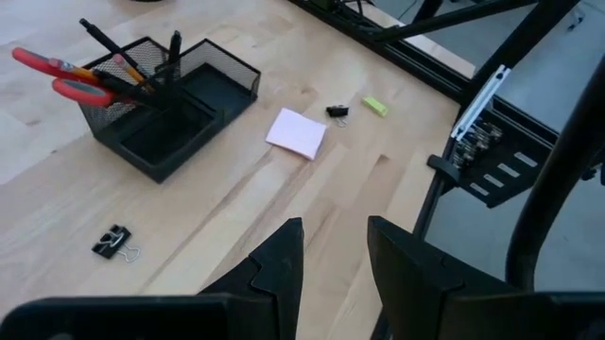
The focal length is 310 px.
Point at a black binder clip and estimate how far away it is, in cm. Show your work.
Pixel: (112, 241)
Edge pixels: (104, 234), (131, 261)
Span in pixels = √((131 − 104)² + (261 − 234)²) = 38 px
Actual span ≈ 4.0 cm
Depth = focal length × actual span ÷ span in pixels = 310 × 4.0 ÷ 38 = 32.6 cm
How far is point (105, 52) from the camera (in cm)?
45.7
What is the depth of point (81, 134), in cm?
37.7
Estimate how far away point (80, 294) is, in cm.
29.0
